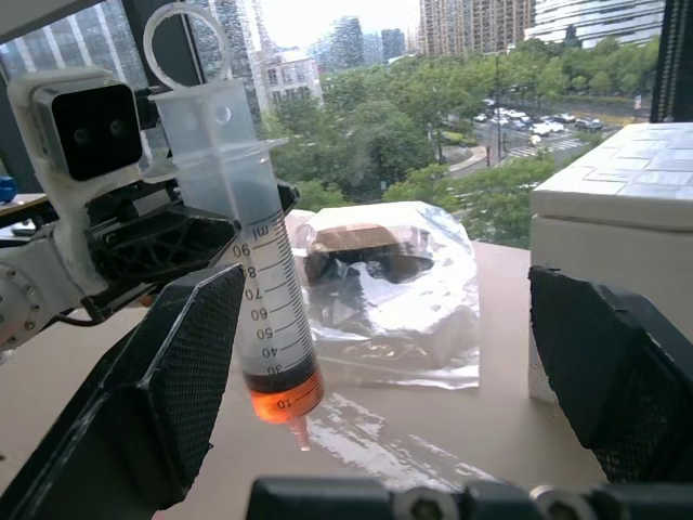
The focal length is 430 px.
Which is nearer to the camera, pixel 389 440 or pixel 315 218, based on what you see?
pixel 389 440

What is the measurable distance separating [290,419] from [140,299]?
0.098 m

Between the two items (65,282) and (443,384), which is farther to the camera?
(443,384)

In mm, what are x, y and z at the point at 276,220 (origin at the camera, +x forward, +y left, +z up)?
(180, 26, 18)

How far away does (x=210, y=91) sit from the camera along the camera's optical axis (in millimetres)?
159

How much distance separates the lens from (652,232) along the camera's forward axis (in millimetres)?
231

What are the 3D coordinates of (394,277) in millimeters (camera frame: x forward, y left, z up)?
(439, -56, -16)

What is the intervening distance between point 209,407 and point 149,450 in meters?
0.015

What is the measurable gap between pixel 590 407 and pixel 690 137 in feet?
1.112

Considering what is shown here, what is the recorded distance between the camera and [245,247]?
0.572 ft

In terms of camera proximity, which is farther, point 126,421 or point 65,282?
point 65,282

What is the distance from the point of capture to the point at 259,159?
170 millimetres

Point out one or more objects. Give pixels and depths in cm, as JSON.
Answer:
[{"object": "little red liquid", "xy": [285, 395], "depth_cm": 20.5}]

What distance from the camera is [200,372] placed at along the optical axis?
0.076 m

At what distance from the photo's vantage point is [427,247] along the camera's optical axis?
449 millimetres

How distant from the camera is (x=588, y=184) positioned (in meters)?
0.258

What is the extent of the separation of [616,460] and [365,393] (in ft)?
0.959

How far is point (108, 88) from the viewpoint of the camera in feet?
0.638
